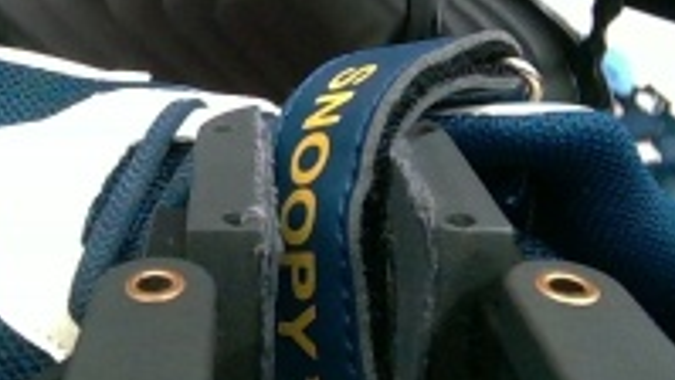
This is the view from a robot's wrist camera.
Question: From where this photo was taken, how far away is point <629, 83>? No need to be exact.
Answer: 0.49 m

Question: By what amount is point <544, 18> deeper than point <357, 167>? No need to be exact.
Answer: 0.37 m

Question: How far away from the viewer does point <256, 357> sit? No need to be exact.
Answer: 0.08 m

